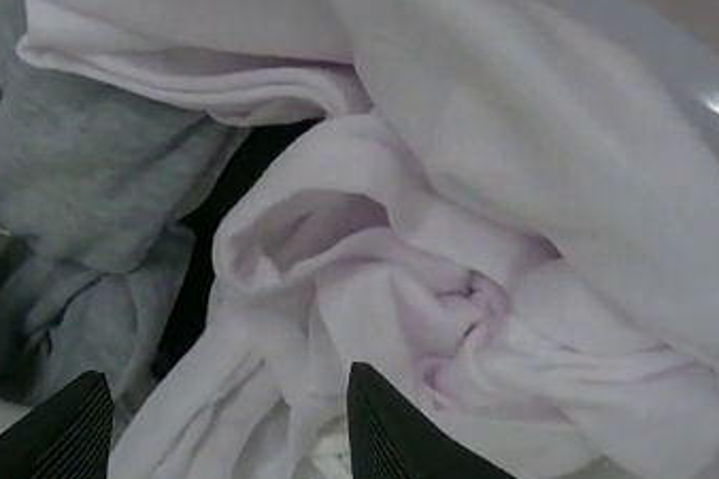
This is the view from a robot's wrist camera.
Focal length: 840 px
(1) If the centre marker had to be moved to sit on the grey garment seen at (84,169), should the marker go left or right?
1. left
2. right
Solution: 1. left
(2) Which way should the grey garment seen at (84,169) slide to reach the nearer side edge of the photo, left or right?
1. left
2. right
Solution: 1. left
